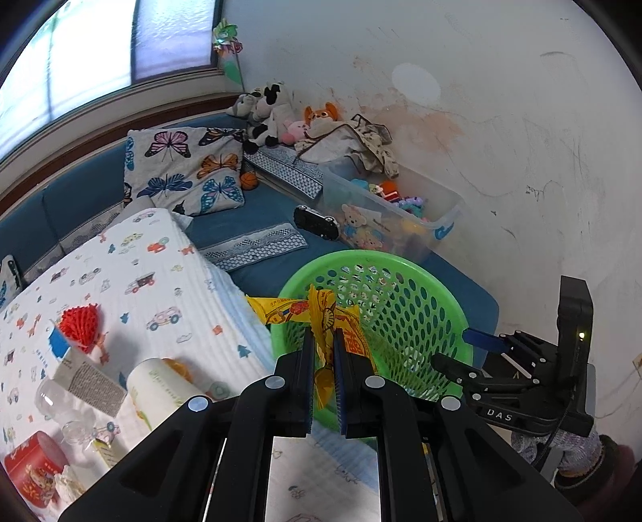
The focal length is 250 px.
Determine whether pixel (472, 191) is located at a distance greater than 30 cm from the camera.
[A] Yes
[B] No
A
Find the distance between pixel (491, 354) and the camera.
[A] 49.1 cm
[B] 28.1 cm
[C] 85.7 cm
C
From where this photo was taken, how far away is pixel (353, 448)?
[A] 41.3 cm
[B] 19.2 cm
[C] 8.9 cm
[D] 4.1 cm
B
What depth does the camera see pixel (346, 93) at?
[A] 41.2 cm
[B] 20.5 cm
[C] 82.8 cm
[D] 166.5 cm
C
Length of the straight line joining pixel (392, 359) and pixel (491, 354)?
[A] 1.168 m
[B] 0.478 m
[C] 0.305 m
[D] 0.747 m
D
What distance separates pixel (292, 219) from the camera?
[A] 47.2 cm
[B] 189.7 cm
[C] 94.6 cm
C
